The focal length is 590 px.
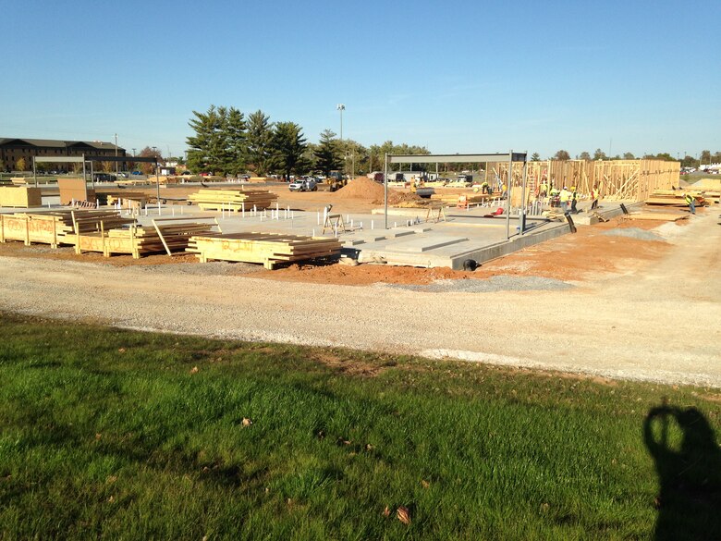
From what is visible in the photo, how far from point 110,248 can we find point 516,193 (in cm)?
2742

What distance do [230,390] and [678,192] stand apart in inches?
1842

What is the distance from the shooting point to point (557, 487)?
13.8 ft

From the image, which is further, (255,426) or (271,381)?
(271,381)

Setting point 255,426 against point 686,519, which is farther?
point 255,426

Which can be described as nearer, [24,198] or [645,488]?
[645,488]

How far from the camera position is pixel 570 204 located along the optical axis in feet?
120

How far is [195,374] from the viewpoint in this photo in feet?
22.2

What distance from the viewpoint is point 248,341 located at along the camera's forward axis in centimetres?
981

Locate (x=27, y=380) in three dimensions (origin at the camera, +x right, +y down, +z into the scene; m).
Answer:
(-3.30, 1.09, 5.89)

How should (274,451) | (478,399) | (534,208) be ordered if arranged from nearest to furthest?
1. (274,451)
2. (478,399)
3. (534,208)

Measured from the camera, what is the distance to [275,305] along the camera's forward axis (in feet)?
42.6

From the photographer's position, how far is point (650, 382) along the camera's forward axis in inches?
327

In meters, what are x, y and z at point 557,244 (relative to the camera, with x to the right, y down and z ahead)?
(8.24, -1.08, 24.80)

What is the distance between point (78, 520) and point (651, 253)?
2286 cm

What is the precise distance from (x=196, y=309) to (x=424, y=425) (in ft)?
27.0

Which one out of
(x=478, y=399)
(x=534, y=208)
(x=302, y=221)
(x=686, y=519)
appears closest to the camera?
(x=686, y=519)

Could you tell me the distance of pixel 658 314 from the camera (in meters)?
12.6

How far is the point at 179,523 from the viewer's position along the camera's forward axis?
139 inches

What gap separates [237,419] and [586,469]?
2884mm

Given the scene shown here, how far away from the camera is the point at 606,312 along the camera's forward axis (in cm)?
1283

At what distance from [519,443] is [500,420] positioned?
60 centimetres

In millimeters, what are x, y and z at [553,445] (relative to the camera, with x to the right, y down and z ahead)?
(1617, 1466, 4984)
